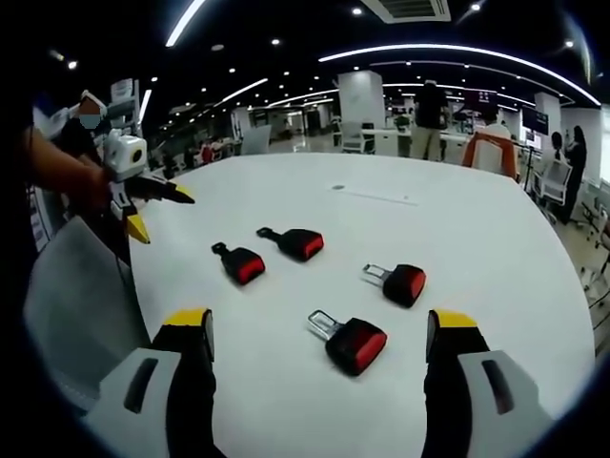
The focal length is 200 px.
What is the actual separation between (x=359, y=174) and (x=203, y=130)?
643.0cm

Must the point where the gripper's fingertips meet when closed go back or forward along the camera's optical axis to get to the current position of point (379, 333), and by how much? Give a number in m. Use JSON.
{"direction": "forward", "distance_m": 0.041}

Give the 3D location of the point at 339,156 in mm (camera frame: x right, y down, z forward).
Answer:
(169, -407, 1153)

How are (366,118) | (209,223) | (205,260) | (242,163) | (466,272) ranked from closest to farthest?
1. (466,272)
2. (205,260)
3. (209,223)
4. (242,163)
5. (366,118)

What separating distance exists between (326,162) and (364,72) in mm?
4658

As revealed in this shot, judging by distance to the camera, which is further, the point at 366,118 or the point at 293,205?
the point at 366,118

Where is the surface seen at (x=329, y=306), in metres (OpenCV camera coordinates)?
(0.022, 0.103, 0.241)

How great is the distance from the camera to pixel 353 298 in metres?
0.25

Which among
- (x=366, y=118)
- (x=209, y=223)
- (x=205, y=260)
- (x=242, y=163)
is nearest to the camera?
(x=205, y=260)

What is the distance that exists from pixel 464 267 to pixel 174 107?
23.463 feet

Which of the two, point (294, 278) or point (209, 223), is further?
point (209, 223)

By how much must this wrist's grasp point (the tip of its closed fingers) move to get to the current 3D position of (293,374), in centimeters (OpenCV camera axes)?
(-2.3, 8.8, 3.6)

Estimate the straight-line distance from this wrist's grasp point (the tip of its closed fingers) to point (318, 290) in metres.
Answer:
0.15

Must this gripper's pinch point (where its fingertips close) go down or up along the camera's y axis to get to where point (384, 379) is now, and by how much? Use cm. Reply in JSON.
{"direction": "down", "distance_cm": 8.7}

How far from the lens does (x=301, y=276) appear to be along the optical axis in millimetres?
299

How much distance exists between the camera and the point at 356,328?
17.6 centimetres

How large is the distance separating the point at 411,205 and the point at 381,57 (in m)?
5.21

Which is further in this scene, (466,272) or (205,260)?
(205,260)

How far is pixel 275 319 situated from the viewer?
0.23 m

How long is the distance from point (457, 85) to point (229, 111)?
276.61 inches

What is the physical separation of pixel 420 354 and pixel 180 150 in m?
6.82

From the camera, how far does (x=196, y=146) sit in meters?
5.28

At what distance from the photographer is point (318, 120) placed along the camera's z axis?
5.68 meters

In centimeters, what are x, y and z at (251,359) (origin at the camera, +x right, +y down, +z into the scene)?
(-6.6, 14.7, 17.8)

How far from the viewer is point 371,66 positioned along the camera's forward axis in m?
3.93

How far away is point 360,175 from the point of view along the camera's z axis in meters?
0.76

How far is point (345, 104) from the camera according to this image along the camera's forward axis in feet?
14.52
